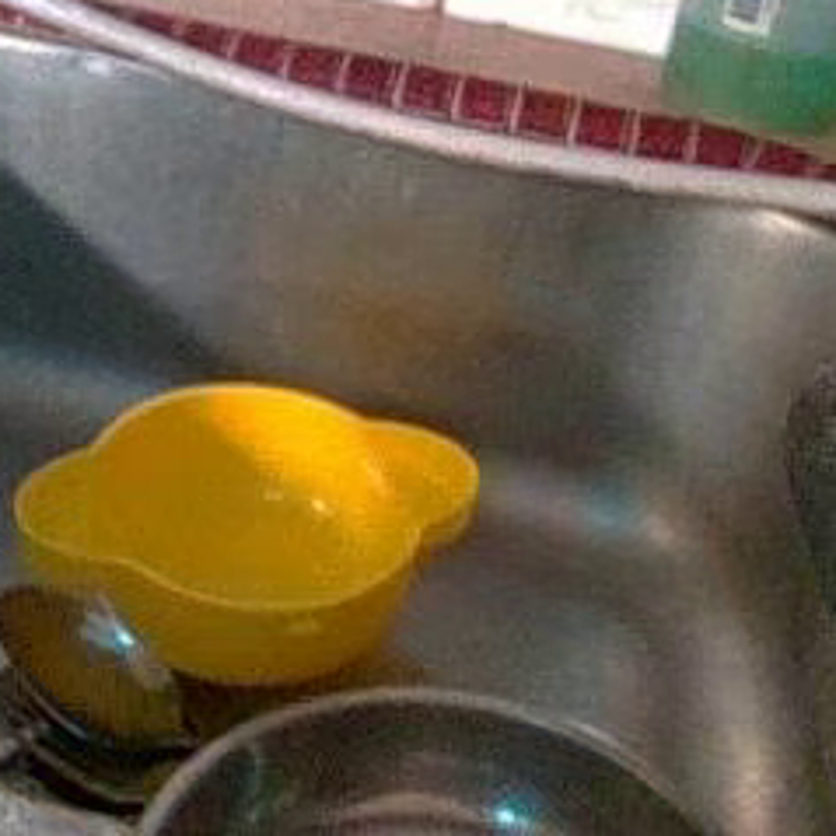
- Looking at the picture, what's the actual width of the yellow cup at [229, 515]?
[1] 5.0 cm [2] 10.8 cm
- 2
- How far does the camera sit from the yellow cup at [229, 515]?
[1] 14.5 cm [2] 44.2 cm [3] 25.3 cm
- 2
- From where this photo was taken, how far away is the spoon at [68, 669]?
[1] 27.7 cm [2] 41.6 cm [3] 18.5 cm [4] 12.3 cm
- 2
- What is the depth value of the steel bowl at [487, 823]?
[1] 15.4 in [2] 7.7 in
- 1
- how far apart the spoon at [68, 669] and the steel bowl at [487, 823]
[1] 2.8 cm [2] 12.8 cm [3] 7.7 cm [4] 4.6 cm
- 2
